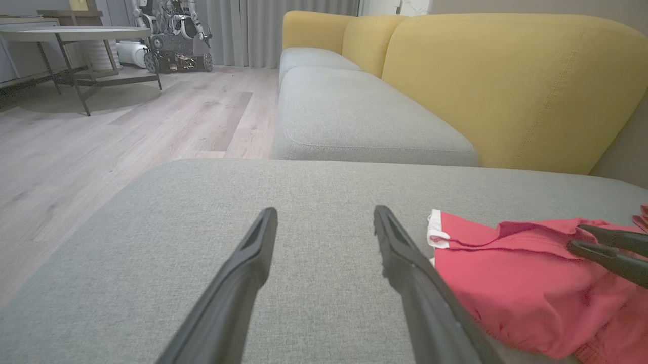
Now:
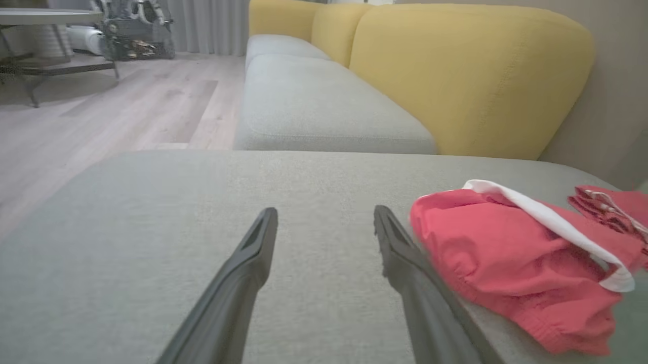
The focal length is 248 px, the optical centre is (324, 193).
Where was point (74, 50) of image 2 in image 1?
[121, 64]
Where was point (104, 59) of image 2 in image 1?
[148, 72]
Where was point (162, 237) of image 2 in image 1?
[220, 244]
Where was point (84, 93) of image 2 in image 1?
[131, 103]
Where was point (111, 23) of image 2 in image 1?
[155, 38]
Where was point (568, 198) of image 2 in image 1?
[632, 217]
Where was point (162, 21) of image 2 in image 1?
[201, 36]
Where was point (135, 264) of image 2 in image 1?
[196, 269]
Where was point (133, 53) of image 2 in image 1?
[175, 66]
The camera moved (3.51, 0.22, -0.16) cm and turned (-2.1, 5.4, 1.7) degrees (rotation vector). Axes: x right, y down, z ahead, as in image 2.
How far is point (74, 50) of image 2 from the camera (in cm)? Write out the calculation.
In image 1: (121, 64)
Lens distortion: too large to triangulate
Estimated depth ≈ 242.2 cm
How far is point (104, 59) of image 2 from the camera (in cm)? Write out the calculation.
In image 1: (148, 72)
Lens distortion: too large to triangulate
Estimated depth ≈ 233.4 cm
